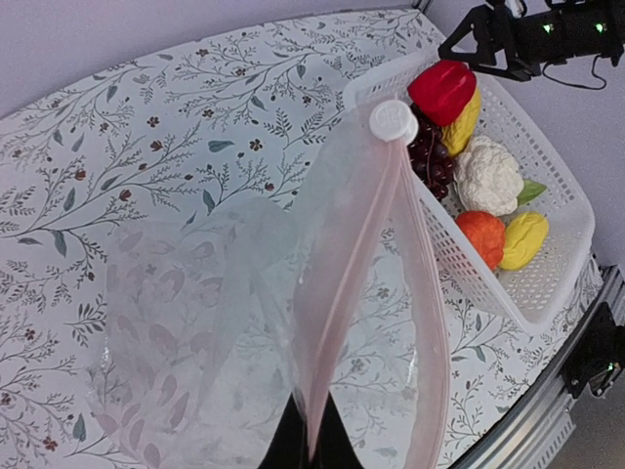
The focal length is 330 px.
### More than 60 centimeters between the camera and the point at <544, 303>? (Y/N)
N

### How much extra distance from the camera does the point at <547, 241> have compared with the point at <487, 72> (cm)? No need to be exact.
approx. 6 centimeters

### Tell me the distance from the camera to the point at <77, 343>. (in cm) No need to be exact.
approx. 28 centimeters

